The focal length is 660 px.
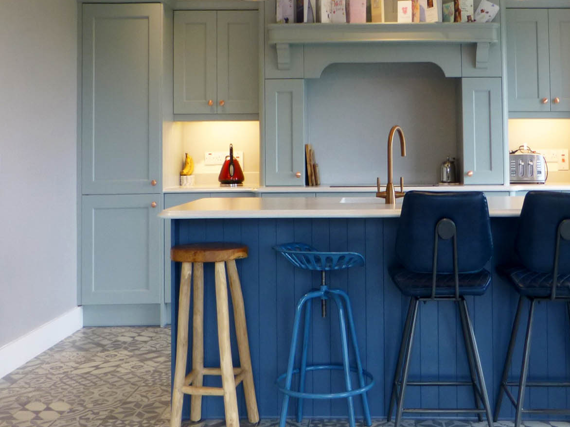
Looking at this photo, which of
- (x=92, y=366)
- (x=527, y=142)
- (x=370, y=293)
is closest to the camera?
(x=370, y=293)

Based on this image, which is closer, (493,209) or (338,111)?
(493,209)

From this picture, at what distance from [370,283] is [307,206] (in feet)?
1.49

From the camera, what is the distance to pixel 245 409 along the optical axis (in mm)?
3100

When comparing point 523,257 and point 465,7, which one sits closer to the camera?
point 523,257

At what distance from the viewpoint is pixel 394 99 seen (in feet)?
17.1

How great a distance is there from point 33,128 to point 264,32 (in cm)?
170

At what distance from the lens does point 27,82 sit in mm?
4148

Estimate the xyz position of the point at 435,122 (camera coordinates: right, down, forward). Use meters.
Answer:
(1.20, -0.73, 5.17)

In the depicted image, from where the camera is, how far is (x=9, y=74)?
3.93 metres

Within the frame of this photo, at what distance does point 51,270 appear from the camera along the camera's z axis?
4.54 metres

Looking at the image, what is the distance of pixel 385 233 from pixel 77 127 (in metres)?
2.81

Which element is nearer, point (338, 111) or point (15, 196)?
point (15, 196)

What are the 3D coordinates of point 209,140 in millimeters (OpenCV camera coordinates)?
(-594, -592, 5408)

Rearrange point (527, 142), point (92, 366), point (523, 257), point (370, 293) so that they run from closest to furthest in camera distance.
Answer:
point (523, 257) → point (370, 293) → point (92, 366) → point (527, 142)

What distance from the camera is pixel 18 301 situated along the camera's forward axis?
4108mm

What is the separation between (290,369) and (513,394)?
3.36ft

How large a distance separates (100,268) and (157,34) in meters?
1.73

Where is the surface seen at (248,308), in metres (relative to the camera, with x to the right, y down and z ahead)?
(-0.16, 0.43, 3.07)

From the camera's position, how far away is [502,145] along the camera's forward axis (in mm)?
4680

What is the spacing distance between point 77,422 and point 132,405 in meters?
0.26

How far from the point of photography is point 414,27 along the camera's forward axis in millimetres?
4629

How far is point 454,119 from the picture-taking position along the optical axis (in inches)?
203
